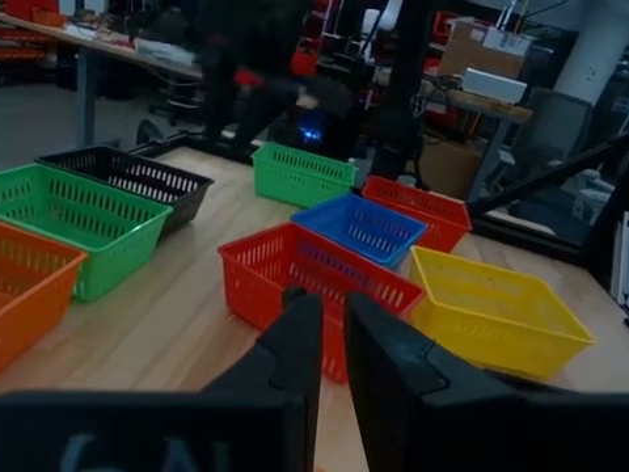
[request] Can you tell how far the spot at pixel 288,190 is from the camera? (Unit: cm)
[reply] 65.7 cm
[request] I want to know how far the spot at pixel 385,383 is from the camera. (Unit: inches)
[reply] 2.9 in
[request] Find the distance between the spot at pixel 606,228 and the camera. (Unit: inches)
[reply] 27.6 in
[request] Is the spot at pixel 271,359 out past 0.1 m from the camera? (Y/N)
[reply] N
